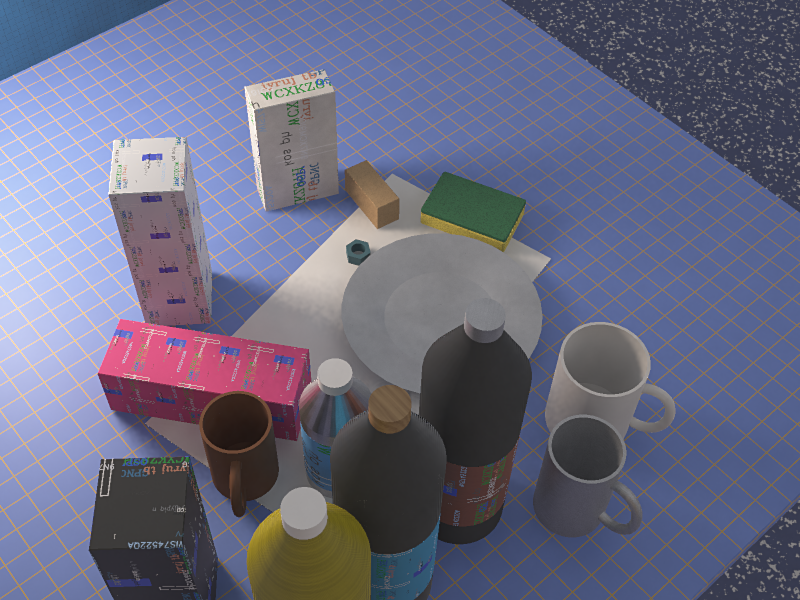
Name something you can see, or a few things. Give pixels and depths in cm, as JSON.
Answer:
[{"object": "mug", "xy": [584, 459], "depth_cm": 103.2}, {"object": "box", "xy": [162, 229], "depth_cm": 103.3}]

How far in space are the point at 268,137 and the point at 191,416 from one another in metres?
0.315

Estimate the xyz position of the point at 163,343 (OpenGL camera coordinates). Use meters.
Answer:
(-0.234, -0.043, -1.060)

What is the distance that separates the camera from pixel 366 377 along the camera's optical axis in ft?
3.687

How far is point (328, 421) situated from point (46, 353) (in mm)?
372

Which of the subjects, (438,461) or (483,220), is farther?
(483,220)

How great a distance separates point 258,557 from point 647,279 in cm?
63.7

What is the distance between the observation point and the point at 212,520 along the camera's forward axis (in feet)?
3.363

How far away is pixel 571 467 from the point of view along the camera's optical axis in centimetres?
105.0

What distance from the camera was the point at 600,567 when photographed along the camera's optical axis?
1006mm

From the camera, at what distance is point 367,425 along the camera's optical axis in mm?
764

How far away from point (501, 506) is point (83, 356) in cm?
46.8

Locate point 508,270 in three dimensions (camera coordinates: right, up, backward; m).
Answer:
(0.121, 0.033, -1.195)

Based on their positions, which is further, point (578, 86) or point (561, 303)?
point (578, 86)

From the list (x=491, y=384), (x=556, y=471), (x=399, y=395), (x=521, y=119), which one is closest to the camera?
(x=399, y=395)

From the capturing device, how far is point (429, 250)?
1212mm

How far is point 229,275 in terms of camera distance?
120.2cm

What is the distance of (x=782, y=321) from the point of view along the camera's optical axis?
3.877 feet
